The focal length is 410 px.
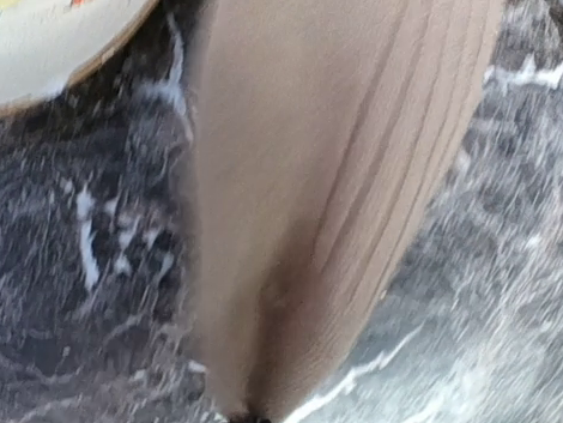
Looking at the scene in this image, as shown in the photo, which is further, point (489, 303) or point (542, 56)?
point (542, 56)

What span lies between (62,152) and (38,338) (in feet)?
0.255

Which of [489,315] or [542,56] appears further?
[542,56]

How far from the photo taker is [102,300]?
0.146 m

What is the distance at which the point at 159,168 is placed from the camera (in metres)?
0.155

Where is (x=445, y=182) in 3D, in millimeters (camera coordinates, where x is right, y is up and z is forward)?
(70, 12, 166)

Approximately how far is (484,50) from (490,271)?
10.3 cm

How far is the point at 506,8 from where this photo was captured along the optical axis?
0.184 m

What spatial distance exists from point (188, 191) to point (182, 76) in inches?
1.93

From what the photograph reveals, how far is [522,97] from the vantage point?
0.579 ft

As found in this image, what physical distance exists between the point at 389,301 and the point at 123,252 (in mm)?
106

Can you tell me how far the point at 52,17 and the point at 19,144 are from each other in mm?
60

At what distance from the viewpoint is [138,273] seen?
5.85 inches

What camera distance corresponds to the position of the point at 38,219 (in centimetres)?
14.7

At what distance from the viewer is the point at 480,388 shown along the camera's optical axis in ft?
0.511

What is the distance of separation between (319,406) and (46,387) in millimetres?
112

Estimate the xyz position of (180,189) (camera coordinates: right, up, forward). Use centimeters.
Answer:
(-3.9, 0.8, 15.5)

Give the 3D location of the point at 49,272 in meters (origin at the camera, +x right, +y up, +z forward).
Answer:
(-0.092, -0.024, 0.145)

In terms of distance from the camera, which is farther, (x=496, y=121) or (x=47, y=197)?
(x=496, y=121)

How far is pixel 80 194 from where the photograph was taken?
0.150m

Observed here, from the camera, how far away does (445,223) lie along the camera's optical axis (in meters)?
0.163
